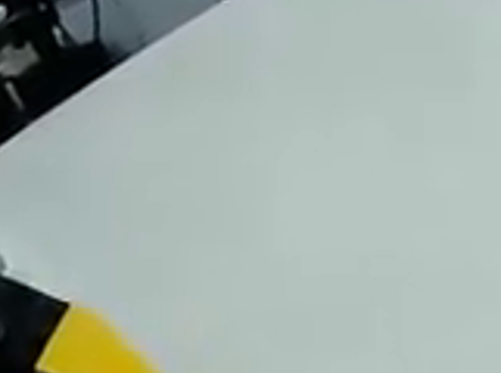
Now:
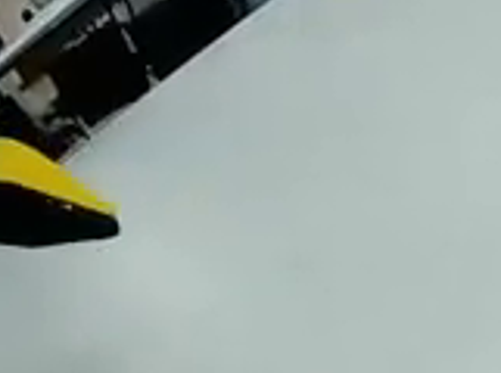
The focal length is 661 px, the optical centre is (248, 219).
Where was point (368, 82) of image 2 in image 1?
[178, 149]
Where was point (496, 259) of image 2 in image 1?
[234, 313]
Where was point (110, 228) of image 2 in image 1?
moved
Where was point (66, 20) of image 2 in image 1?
out of view
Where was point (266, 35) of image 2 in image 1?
[110, 100]
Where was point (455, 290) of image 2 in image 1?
[194, 339]
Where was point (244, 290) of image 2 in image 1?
hidden
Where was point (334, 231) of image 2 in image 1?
[112, 285]
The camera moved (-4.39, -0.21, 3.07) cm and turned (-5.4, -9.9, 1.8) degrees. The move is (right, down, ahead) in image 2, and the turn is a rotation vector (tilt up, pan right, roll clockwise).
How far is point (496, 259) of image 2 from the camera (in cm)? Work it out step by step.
Match in image 1: (234, 313)
Lens distortion: too large to triangulate
Depth by eye ≈ 20.3 cm
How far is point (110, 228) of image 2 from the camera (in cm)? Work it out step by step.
Match in image 1: it moved, so can't triangulate
Depth by eye ≈ 17.9 cm
